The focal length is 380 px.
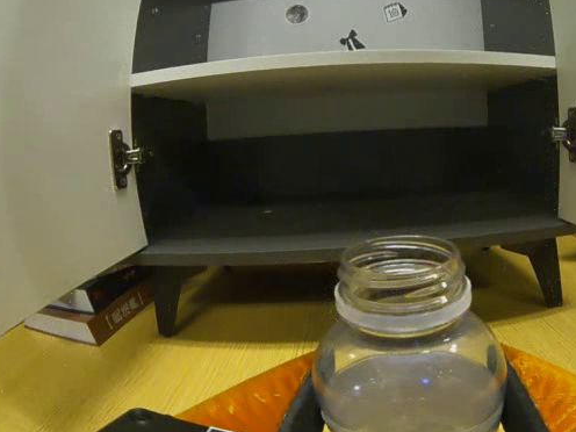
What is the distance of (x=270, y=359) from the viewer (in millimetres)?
362

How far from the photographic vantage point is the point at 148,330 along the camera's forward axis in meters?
0.440

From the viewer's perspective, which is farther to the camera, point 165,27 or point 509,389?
point 165,27

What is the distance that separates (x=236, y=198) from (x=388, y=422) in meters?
0.539

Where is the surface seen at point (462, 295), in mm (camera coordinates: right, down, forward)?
(47, 26, 93)

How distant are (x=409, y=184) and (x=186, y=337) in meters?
0.417

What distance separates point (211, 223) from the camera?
0.464 meters

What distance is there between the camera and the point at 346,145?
56.0cm

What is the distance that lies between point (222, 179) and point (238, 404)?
1.670 feet

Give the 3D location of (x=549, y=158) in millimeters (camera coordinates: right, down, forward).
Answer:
(280, -69, 323)

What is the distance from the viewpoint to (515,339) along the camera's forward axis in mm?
310

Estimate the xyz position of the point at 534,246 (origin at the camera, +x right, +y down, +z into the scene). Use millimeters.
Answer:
(255, 43, 326)

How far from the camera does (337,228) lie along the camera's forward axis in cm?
40.3

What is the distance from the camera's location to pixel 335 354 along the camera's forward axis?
0.103m

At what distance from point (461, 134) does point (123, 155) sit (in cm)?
48.6

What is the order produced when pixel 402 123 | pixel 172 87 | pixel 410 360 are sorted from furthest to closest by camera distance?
pixel 402 123 → pixel 172 87 → pixel 410 360

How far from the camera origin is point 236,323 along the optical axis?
448 millimetres

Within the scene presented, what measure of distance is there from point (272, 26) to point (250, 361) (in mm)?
553

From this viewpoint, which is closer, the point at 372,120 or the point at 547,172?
the point at 547,172

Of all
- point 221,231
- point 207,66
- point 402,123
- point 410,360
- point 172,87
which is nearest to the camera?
point 410,360

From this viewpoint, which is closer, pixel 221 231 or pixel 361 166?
pixel 221 231

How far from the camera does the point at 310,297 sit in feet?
1.620

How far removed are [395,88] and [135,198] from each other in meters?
0.373
